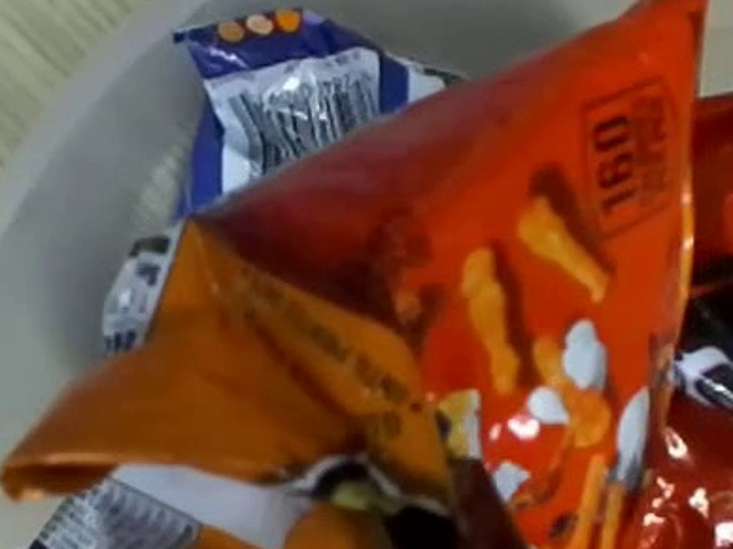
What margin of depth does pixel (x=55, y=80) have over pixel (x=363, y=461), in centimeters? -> about 14 centimeters
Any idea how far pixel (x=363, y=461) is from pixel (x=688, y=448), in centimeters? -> about 9 centimeters
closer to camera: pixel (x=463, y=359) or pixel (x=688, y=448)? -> pixel (x=463, y=359)
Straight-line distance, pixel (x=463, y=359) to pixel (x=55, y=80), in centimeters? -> about 16 centimeters
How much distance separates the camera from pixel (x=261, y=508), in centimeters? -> about 16 centimeters
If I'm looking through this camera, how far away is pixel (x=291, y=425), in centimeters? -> about 16 centimeters
